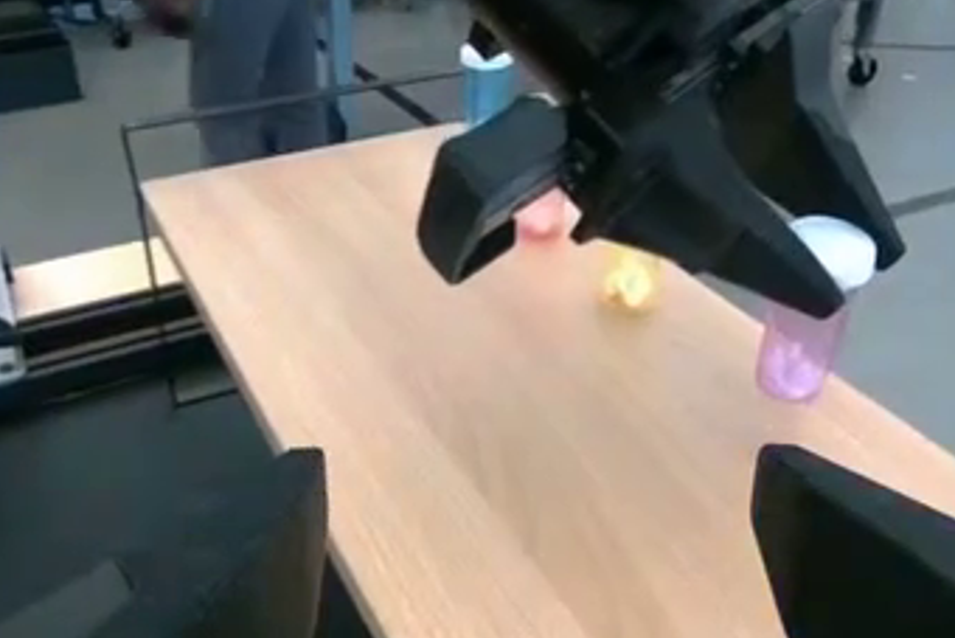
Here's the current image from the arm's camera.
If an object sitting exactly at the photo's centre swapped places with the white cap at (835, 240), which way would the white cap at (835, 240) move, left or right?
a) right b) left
b
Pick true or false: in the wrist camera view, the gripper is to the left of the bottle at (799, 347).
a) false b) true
b
